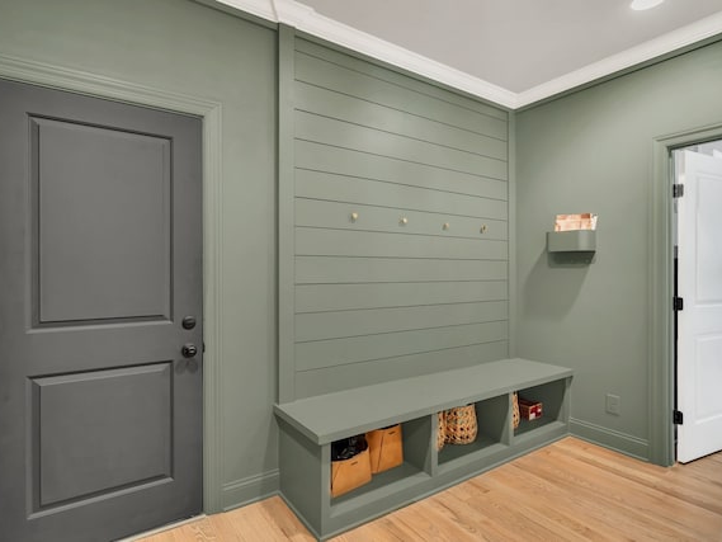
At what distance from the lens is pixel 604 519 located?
2.13 m

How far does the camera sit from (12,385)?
5.36ft

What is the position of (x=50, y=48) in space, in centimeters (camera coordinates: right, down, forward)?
(-135, -97, 170)

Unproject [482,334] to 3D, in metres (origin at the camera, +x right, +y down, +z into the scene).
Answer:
(1.01, 0.53, 3.37)

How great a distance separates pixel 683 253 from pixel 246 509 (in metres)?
3.14

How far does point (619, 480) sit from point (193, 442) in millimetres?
2549

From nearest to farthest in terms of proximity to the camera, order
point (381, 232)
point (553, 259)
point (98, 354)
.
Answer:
point (98, 354) → point (381, 232) → point (553, 259)

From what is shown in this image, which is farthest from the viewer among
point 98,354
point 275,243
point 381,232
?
point 381,232

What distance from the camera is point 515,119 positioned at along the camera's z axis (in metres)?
3.61

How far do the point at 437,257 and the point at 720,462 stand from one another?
7.51ft

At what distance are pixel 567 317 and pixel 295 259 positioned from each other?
225 cm

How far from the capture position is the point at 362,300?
2664mm

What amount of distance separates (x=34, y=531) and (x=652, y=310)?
11.9 feet

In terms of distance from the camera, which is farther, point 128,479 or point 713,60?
point 713,60

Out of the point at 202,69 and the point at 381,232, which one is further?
the point at 381,232

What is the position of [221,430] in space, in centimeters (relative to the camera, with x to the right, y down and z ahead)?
(-75, 86, 213)

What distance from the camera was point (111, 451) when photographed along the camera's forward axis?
1842 millimetres

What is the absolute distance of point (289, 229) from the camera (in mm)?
2329

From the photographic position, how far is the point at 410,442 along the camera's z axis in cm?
254

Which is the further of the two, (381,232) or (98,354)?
(381,232)

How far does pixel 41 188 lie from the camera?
1.68 m

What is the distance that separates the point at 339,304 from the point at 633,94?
2503 mm

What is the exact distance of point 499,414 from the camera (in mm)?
2859
